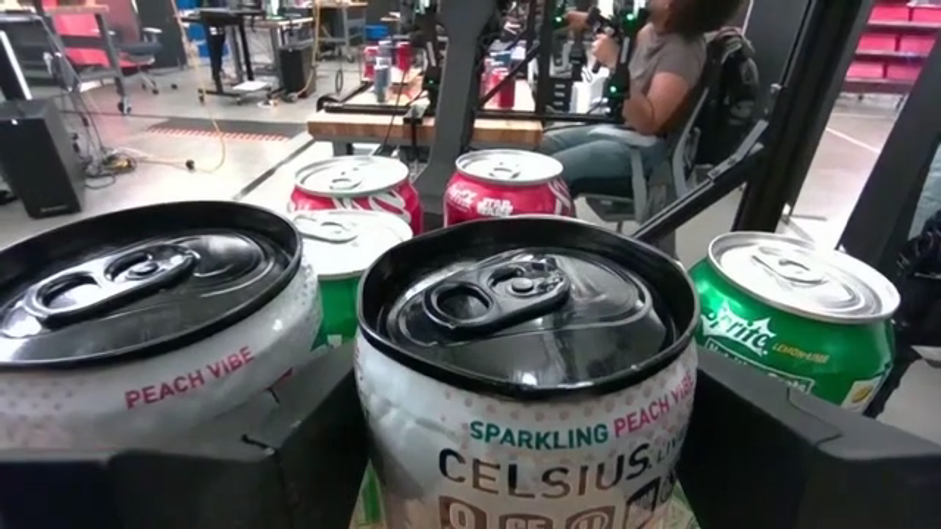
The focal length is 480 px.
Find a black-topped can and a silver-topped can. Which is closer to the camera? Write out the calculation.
Black-topped can: pixel (162, 301), depth ≈ 7.7 cm
Silver-topped can: pixel (505, 184), depth ≈ 22.4 cm
Compare the depths: 7.7 < 22.4
Answer: black-topped can
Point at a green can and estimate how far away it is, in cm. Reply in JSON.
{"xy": [347, 235], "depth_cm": 16.3}
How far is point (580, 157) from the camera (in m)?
1.819
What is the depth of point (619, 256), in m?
0.089
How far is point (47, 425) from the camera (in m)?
0.066
